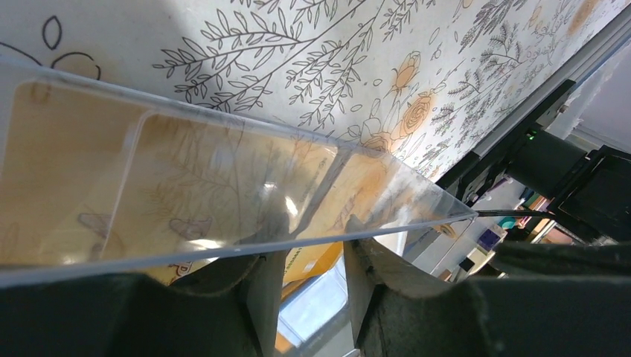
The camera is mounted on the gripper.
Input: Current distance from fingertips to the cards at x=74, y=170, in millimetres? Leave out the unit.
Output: 93
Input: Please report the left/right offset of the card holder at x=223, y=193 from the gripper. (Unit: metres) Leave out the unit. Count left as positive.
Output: 0.034
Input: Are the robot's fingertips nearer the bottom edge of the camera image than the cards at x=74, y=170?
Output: yes
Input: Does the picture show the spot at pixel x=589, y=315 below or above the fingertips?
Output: below
